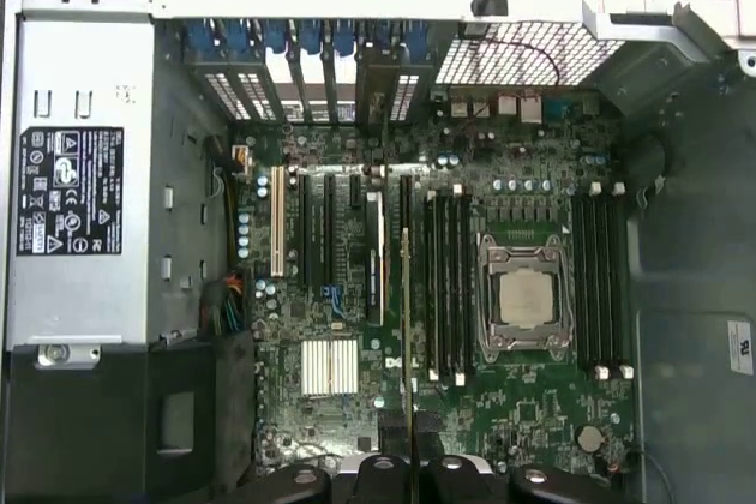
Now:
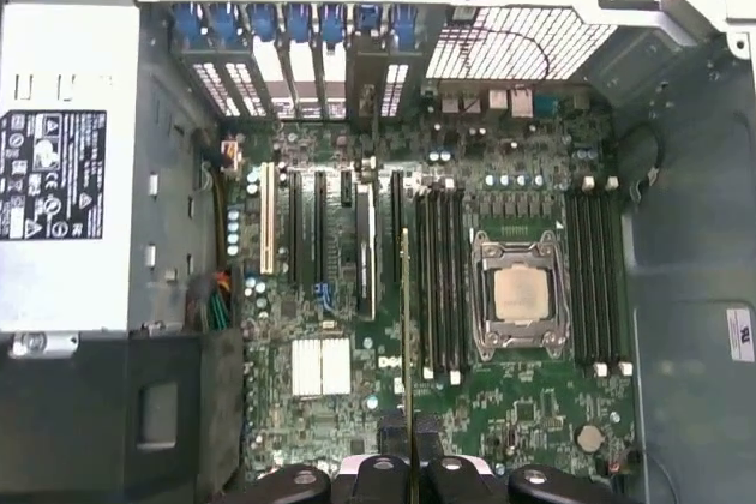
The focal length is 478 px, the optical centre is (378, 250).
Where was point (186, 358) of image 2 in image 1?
[202, 367]
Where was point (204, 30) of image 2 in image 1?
[217, 42]
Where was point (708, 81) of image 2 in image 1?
[718, 94]
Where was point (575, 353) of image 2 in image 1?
[578, 356]
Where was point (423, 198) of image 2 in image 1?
[431, 203]
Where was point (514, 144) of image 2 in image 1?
[522, 149]
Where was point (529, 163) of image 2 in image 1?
[537, 168]
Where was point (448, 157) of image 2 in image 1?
[456, 161]
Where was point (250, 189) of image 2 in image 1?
[260, 192]
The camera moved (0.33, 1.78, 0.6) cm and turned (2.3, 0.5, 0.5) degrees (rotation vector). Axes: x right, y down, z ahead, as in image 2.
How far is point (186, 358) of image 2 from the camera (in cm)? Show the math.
Match in image 1: (202, 367)
Lens distortion: small
Without the rotation = (202, 367) rotated by (-2.3, -0.5, -0.5) degrees = (196, 390)
Disparity in y = 390 - 358 = 32 px
Pixels from centre = 390 - 250 = 140 px
Depth = (focal length * move down - pixels from centre * move ahead) / disparity = (478 * 1.78 - 140 * 0.6) / 32 = (850.84 - 84) / 32 = 766.84 / 32 = 24.0 cm
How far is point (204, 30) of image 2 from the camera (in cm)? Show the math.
Match in image 1: (217, 42)
Lens distortion: small
Without the rotation = (217, 42) rotated by (-2.3, -0.5, -0.5) degrees = (213, 65)
Disparity in y = 65 - 30 = 35 px
Pixels from centre = 65 - 250 = -185 px
Depth = (focal length * move down - pixels from centre * move ahead) / disparity = (478 * 1.78 - (-185) * 0.6) / 35 = (850.84 - (-111)) / 35 = 961.84 / 35 = 27.5 cm
